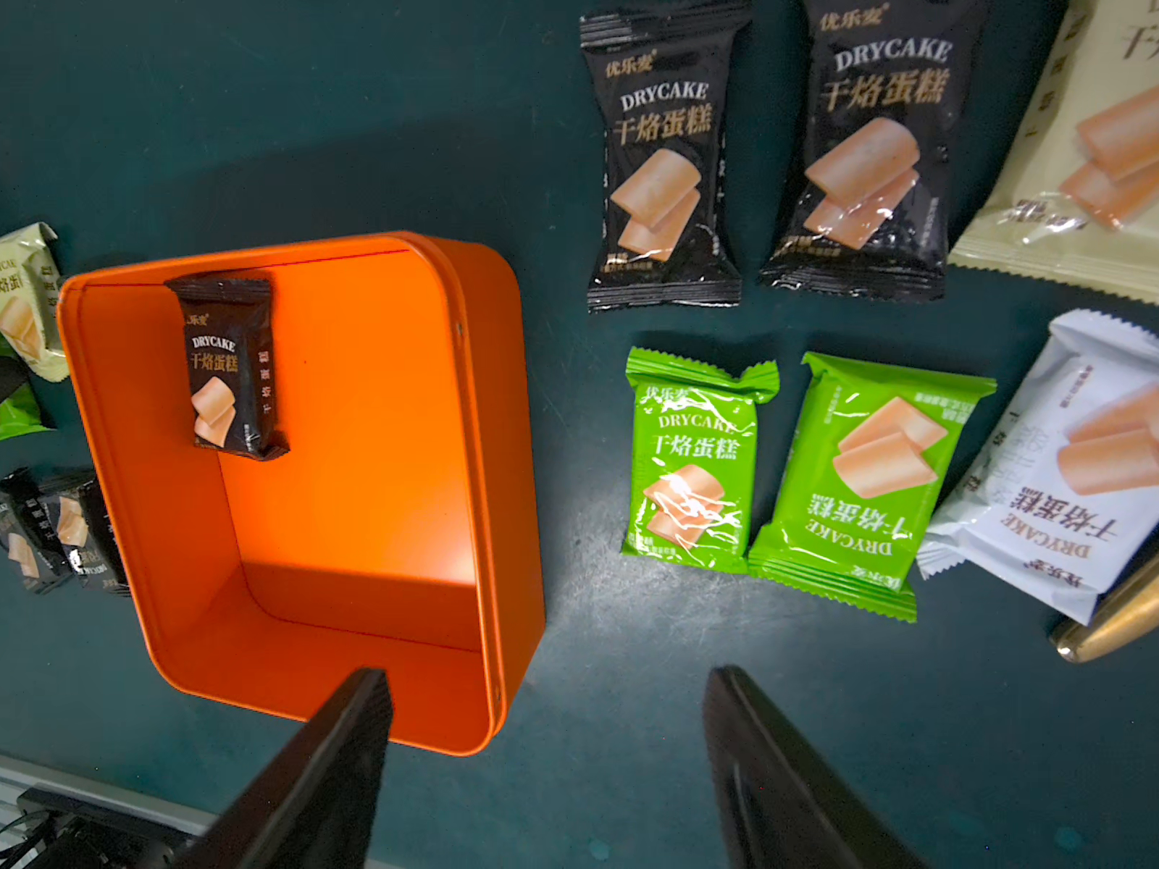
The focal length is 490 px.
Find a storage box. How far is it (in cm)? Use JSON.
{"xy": [353, 553], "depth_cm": 26.1}
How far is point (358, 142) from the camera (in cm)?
21.0
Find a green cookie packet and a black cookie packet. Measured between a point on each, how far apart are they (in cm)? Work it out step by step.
Green cookie packet: at (884, 418), depth ≈ 15.9 cm
Black cookie packet: at (865, 240), depth ≈ 14.9 cm
Offset across the image ≈ 5.2 cm
Depth offset = 15.9 - 14.9 = 1.0 cm
Distance = √(offset across the image² + depth offset²) = √(5.2² + 1.0²) = 5.3 cm
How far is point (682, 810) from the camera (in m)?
0.237
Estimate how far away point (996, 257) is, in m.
0.148
